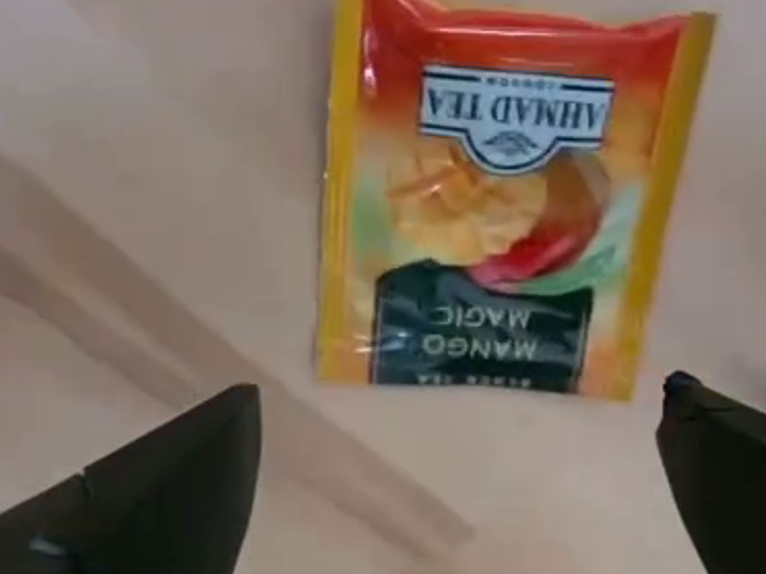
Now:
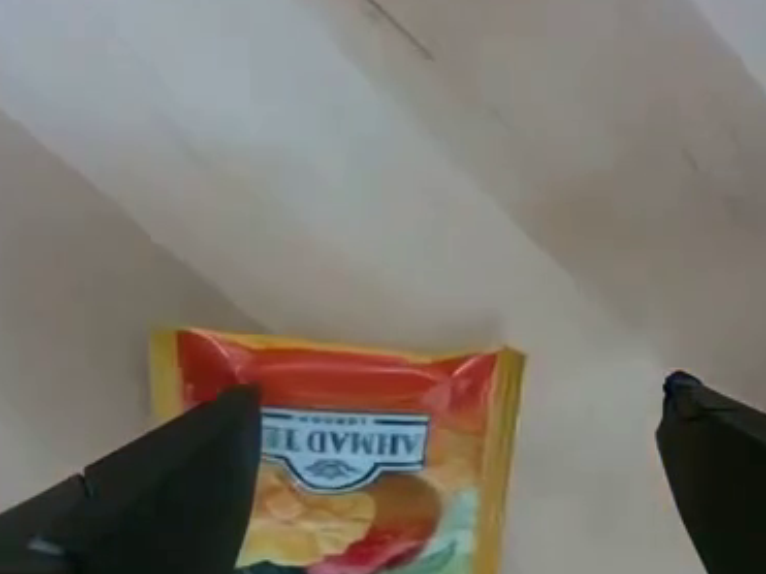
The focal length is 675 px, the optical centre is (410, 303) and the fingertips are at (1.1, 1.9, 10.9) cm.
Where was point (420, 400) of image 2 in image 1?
[608, 64]
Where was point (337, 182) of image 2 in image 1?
out of view
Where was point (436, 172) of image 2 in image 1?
out of view
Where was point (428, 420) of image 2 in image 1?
[613, 87]
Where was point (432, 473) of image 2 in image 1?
[607, 156]
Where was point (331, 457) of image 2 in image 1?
[513, 128]
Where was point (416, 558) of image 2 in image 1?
[576, 261]
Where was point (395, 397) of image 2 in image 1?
[584, 59]
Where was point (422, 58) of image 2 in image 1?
out of view
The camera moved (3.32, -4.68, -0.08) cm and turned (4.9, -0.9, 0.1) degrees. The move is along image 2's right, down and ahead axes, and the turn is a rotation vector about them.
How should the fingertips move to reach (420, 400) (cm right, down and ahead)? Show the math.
Match in image 1: (608, 64)
Lens distortion: small
Corrected for the turn = (608, 64) rotated by (-4.9, 0.9, -0.1) degrees = (614, 126)
Disparity in y = 126 - 400 = -274 px
Pixels from centre = 126 - 303 = -177 px
Depth = (focal length · move down - pixels from centre · move ahead) / disparity = (675 · (-4.68) - (-177) · (-0.08)) / (-274) = (-3159 - 14.16) / (-274) = -3173.16 / (-274) = 11.6 cm
Right of the camera = (x - centre x) · depth / focal length = (420 - 410) · 11.6 / 675 = 0.2 cm
Down from the camera = (y - centre y) · depth / focal length = (400 - 303) · 11.6 / 675 = 1.7 cm
From the fingertips = (right, down, depth) - fingertips = (0.2, 1.7, 11.6) - (1.1, 1.9, 10.9) = (-0.9, -0.2, 0.7) cm
Is that point where the fingertips would close? maybe
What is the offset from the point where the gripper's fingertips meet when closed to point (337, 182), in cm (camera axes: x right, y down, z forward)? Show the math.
Match in image 1: out of view, so can't triangulate
Estimated depth ≈ 11.1 cm
Right of the camera = (x - centre x) · depth / focal length = (337 - 410) · 11.1 / 675 = -1.2 cm
Down from the camera = (y - centre y) · depth / focal length = (182 - 303) · 11.1 / 675 = -2.0 cm
From the fingertips = (right, down, depth) - fingertips = (-1.2, -2.0, 11.1) - (1.1, 1.9, 10.9) = (-2.3, -3.9, 0.2) cm
Is that point where the fingertips would close? no
